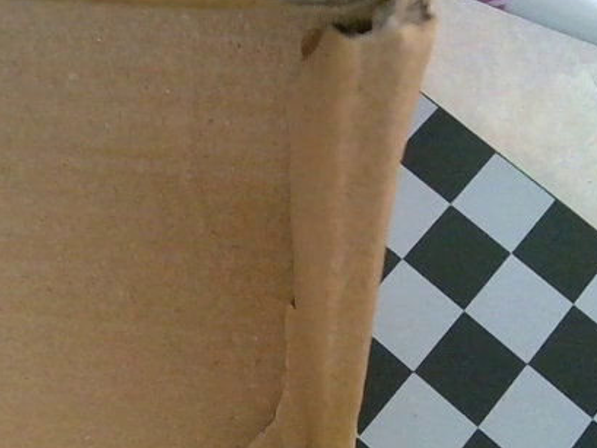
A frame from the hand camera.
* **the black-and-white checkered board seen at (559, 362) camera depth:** 26.9 centimeters
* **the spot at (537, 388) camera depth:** 26.5 centimeters
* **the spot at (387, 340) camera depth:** 27.3 centimeters
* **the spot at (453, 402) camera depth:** 26.3 centimeters
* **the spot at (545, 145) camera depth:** 35.2 centimeters
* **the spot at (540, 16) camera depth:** 38.5 centimeters
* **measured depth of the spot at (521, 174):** 30.1 centimeters
